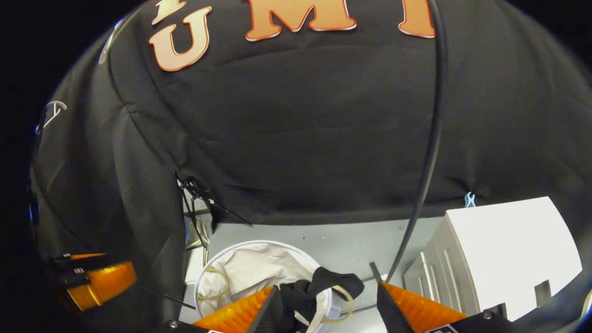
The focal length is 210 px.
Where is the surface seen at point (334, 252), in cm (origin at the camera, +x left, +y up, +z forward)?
(-23.1, -59.9, 112.7)

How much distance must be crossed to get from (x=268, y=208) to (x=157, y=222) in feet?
2.280

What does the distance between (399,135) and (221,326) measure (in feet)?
2.967

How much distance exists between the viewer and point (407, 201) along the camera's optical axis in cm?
107.9

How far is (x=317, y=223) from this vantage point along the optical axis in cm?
124.2

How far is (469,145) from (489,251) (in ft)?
2.298

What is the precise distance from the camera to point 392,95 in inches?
26.43

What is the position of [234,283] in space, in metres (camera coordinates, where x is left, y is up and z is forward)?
(0.252, -0.486, 0.628)

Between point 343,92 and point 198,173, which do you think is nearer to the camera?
point 343,92

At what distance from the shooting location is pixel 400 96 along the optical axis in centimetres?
66.7

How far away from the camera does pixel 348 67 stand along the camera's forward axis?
623 mm

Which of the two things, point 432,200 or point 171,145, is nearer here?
point 171,145

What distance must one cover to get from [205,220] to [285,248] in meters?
0.909

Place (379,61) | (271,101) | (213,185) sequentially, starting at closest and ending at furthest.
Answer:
1. (379,61)
2. (271,101)
3. (213,185)

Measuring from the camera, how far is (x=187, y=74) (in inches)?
25.87

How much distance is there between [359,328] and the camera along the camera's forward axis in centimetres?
62.8

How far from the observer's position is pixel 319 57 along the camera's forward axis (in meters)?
0.610

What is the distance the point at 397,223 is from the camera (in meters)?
1.210

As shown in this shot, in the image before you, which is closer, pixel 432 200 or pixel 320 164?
pixel 320 164

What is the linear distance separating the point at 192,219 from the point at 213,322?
120.1cm

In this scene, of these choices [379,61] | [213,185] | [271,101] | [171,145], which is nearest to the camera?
[379,61]

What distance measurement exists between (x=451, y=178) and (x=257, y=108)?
110.5 centimetres

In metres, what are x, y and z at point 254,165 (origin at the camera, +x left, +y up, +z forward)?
(0.201, 0.009, 0.956)
